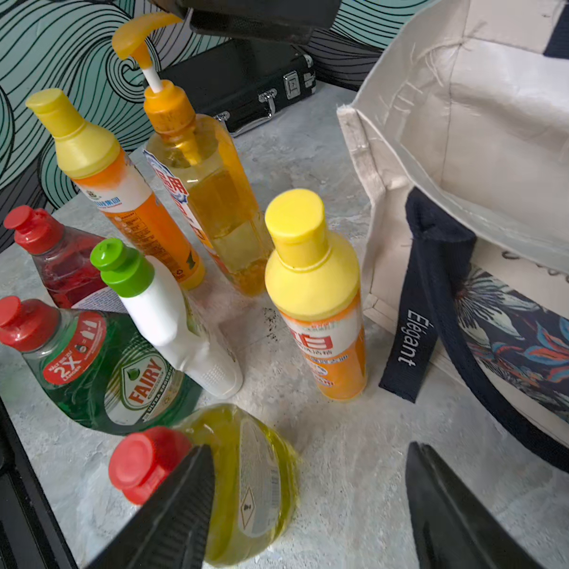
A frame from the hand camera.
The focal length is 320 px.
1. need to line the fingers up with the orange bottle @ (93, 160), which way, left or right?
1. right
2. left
2
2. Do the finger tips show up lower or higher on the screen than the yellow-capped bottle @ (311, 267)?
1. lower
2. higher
1
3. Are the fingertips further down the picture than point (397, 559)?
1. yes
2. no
2
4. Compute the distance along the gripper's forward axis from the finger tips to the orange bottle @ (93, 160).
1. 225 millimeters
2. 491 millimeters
1
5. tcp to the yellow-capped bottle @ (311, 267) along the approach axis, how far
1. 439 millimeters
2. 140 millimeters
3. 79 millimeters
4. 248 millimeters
3
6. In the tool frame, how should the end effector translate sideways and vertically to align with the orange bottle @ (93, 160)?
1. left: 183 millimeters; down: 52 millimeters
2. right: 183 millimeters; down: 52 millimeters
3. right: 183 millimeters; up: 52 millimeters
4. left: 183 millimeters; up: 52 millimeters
4
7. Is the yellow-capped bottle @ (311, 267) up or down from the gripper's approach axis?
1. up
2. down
1
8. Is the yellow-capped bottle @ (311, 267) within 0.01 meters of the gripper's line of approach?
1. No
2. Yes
1
